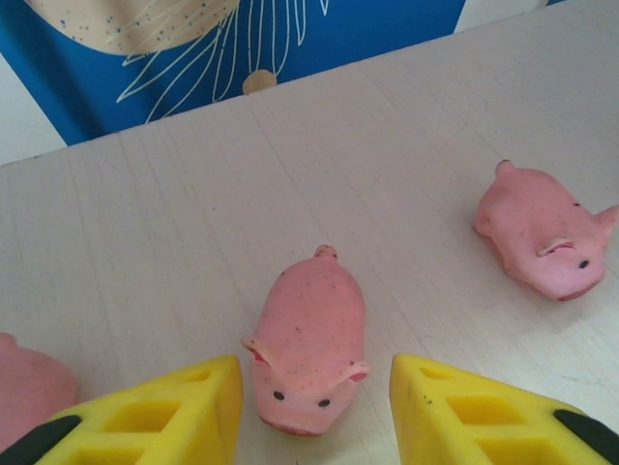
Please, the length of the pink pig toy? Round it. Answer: 5cm
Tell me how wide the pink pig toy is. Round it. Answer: 3cm
